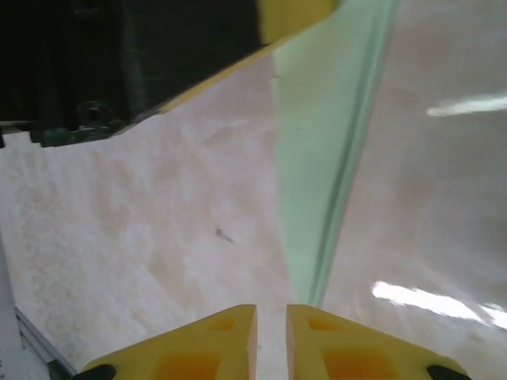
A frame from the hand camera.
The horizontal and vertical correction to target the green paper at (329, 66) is 1.9 cm right and 4.7 cm up.
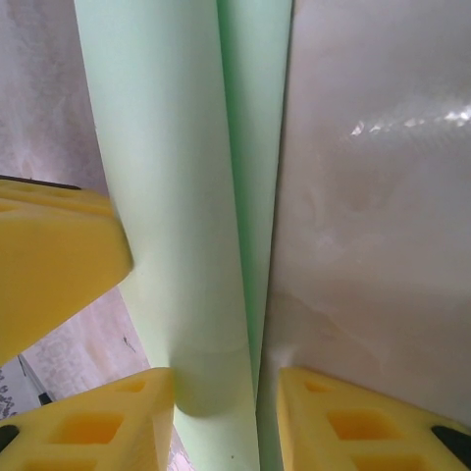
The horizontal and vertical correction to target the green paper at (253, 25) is 0.5 cm right and 7.7 cm up.
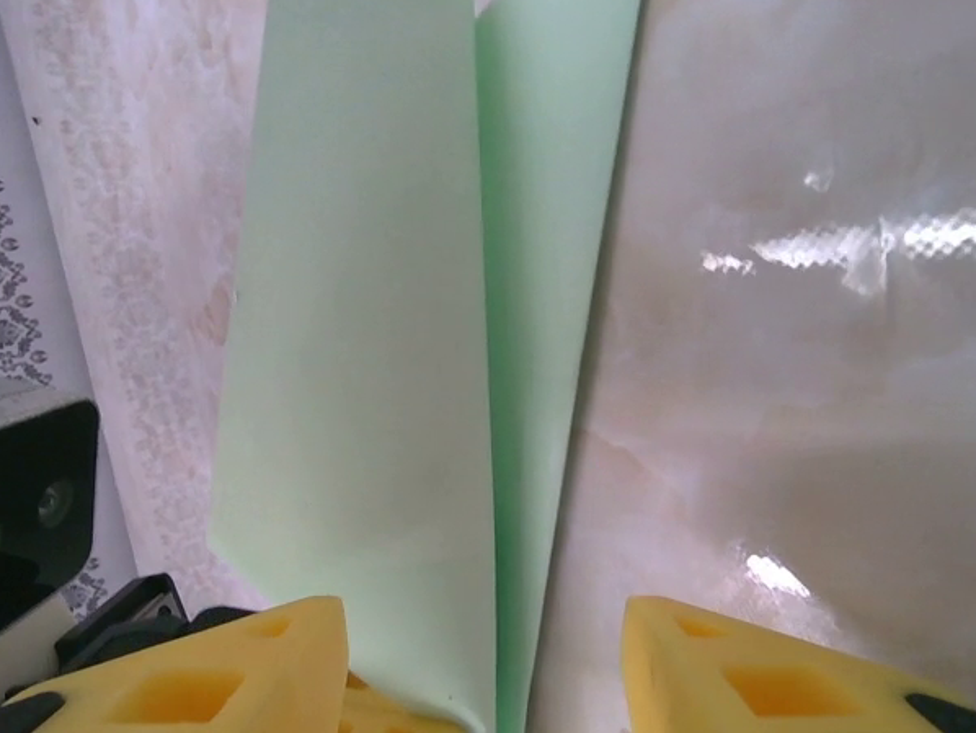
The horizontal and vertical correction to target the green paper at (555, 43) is 1.2 cm right and 7.7 cm up.
